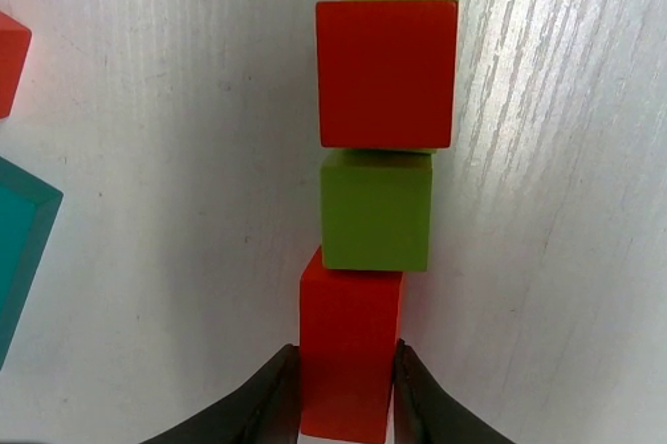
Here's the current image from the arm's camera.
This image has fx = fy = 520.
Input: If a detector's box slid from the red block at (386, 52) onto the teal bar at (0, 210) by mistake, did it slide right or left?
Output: left
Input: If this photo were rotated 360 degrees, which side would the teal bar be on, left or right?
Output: left
